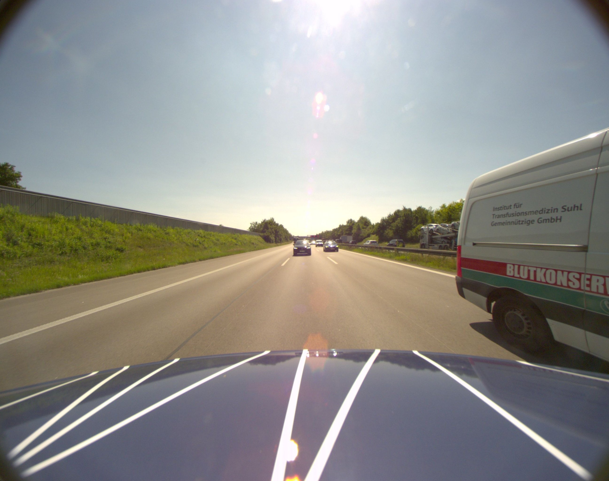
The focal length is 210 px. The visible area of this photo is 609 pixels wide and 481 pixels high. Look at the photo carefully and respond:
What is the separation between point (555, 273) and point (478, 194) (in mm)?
1670

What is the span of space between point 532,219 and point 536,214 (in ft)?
0.23

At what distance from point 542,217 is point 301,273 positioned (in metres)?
8.95

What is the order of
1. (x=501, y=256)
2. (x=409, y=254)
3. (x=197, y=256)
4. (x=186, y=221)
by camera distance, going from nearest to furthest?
1. (x=501, y=256)
2. (x=409, y=254)
3. (x=197, y=256)
4. (x=186, y=221)

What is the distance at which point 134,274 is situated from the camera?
40.4 feet

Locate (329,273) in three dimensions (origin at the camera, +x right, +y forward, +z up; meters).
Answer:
(1.17, 10.49, -1.51)

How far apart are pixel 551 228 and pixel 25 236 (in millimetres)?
21483

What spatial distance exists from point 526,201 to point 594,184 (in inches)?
21.1

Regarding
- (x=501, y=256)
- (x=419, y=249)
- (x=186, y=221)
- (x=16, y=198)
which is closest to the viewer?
(x=501, y=256)

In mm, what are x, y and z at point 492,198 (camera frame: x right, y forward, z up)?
(2841, 3259, 675)

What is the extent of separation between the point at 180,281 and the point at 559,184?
11.7 metres

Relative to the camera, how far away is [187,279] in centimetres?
1023

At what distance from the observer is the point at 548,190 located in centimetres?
251

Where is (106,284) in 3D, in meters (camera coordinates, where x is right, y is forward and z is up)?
(-9.20, 9.89, -1.91)

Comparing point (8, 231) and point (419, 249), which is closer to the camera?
point (419, 249)

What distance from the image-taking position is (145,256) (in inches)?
726

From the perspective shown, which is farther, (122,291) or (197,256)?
(197,256)

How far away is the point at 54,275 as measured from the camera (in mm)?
11010

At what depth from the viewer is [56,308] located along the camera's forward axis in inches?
238

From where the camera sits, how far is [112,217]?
68.0 feet

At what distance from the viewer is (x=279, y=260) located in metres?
18.5

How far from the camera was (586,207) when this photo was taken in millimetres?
2161

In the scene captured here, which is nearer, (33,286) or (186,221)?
(33,286)
